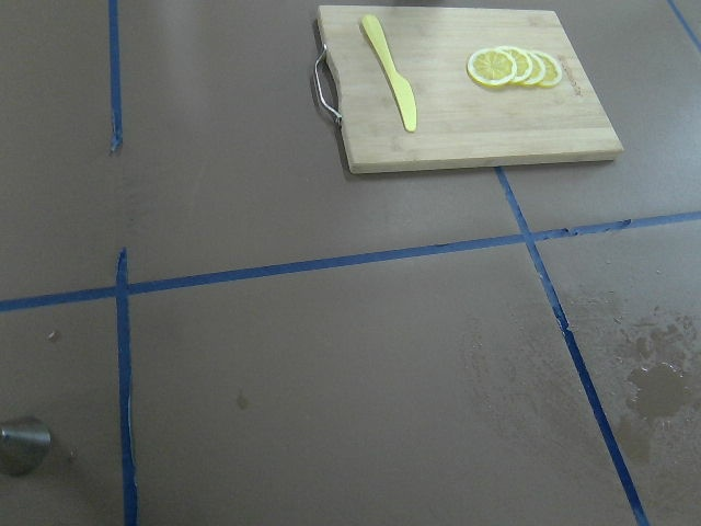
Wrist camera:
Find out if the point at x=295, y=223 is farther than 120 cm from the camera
No.

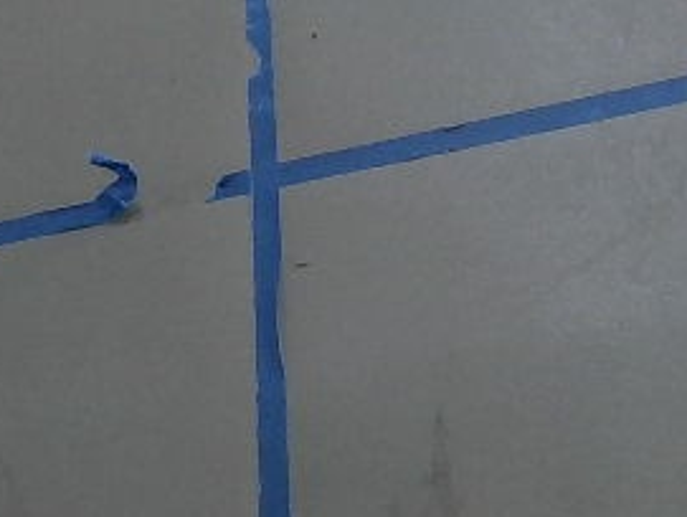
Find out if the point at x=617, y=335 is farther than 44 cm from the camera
No.

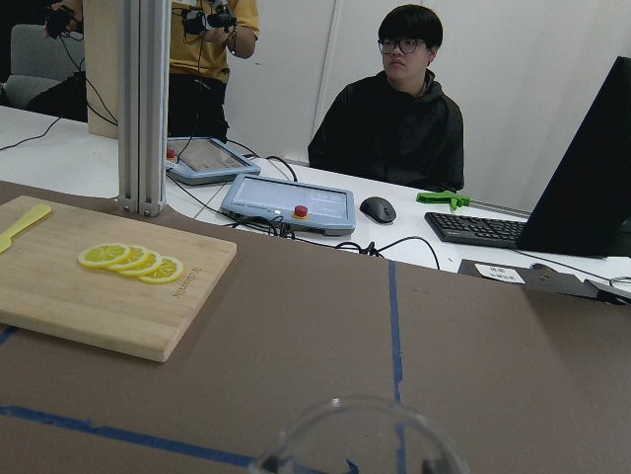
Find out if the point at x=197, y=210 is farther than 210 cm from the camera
No.

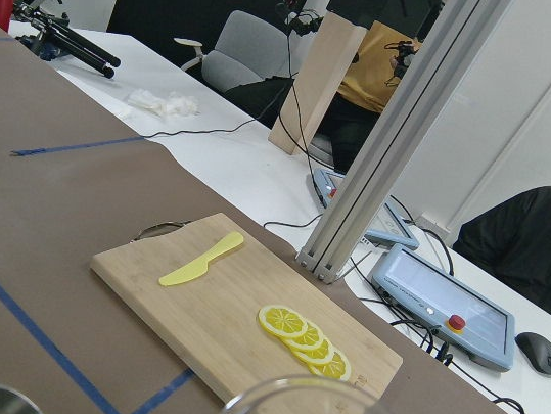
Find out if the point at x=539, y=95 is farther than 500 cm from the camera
No.

